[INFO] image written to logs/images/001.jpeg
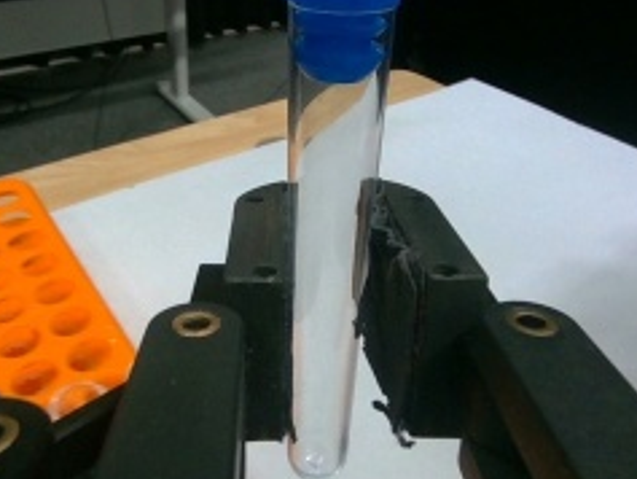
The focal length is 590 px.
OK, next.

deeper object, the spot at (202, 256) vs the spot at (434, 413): spot at (202, 256)
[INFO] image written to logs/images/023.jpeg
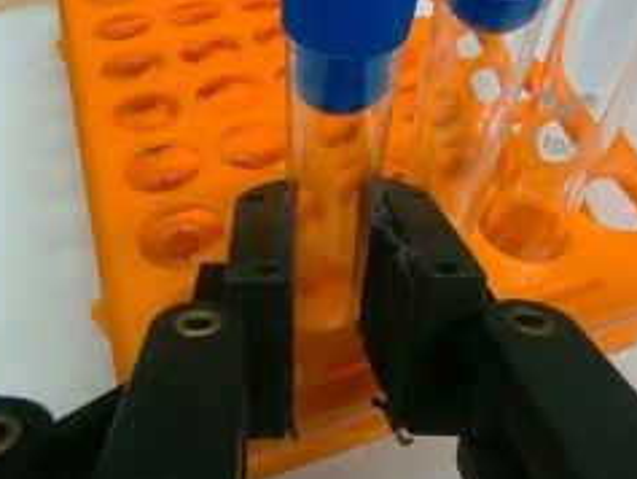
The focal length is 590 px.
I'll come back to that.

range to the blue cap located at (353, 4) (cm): 5
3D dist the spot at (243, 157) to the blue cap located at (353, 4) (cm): 9
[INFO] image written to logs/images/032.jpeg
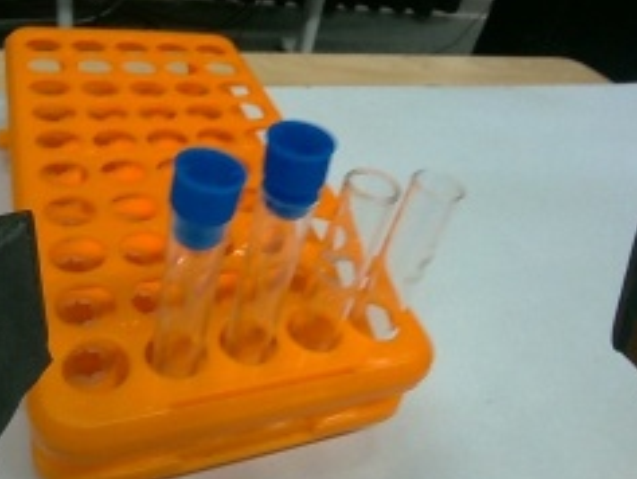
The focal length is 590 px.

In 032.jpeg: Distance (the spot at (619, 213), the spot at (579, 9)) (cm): 105
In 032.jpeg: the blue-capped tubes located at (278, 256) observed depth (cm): 15
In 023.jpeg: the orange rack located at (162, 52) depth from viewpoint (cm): 17
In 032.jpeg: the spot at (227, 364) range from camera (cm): 17
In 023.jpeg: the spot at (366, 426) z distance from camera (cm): 13
